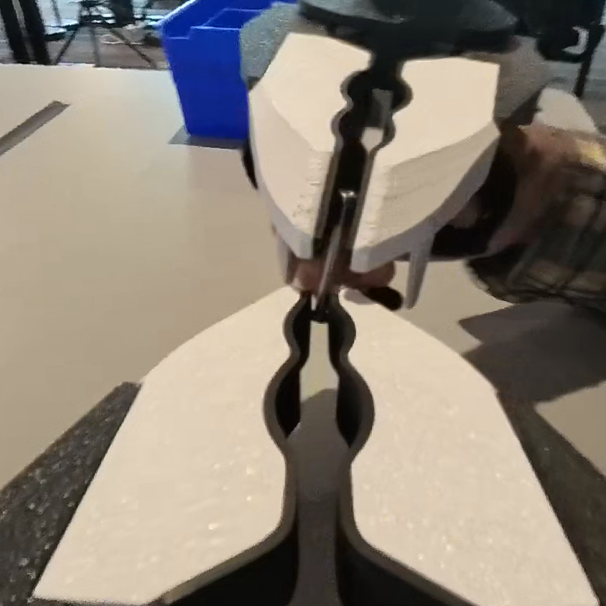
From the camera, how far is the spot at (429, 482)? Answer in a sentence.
In camera coordinates, the spot at (429, 482) has a depth of 7.6 cm.
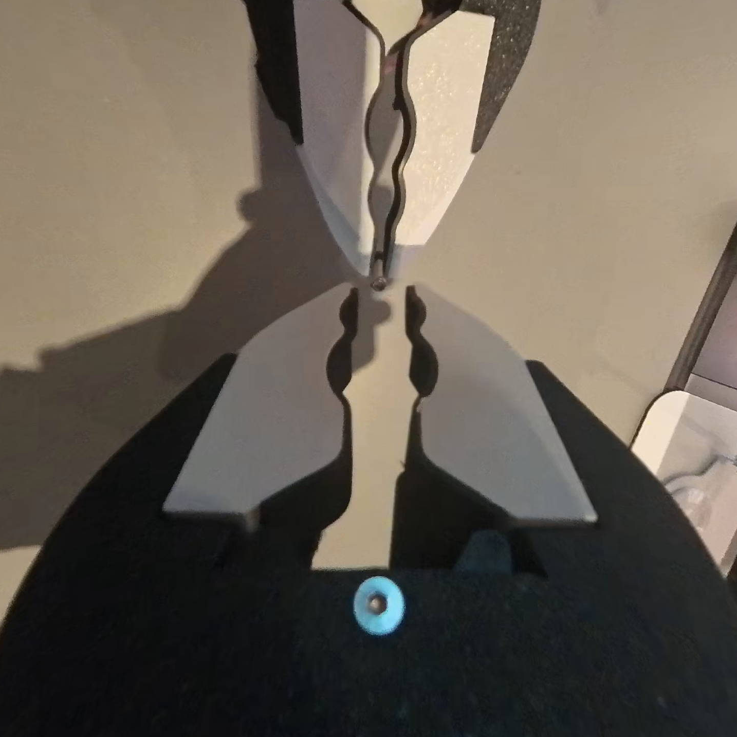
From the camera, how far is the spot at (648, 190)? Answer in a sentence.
In camera coordinates, the spot at (648, 190) has a depth of 31.3 cm.
